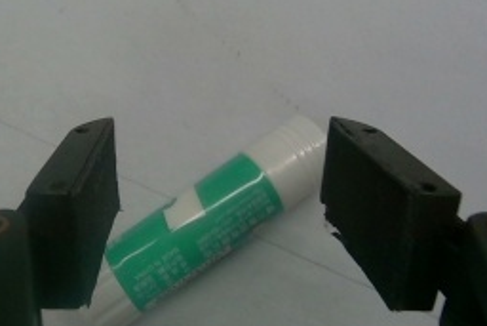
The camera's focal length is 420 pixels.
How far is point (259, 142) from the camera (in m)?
0.147
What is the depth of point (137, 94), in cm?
18.0
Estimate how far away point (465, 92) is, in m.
0.172
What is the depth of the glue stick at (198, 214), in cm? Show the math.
Real size ~ 2.4 cm
Opposite edges: (184, 193), (226, 254)
Size in the image = sqrt((226 - 184)**2 + (254 - 193)**2) = 74 px
Depth = focal length * real size / size in the image = 420 * 2.4 / 74 = 13.6 cm
